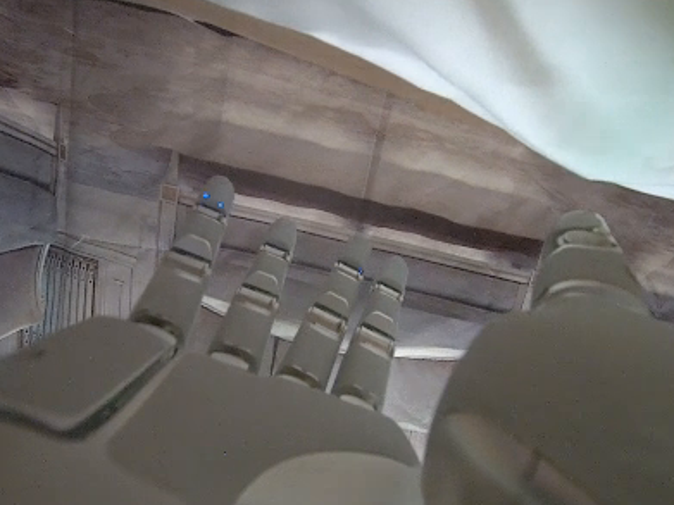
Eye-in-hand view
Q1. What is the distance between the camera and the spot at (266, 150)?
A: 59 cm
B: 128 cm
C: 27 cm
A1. A

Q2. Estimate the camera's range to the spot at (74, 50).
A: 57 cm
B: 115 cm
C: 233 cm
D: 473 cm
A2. A

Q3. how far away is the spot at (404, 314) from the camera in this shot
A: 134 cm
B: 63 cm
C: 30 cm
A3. B

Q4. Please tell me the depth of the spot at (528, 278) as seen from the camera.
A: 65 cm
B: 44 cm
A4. A

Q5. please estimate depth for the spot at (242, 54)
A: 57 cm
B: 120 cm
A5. A

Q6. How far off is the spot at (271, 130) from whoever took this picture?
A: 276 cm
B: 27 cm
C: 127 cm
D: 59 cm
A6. D

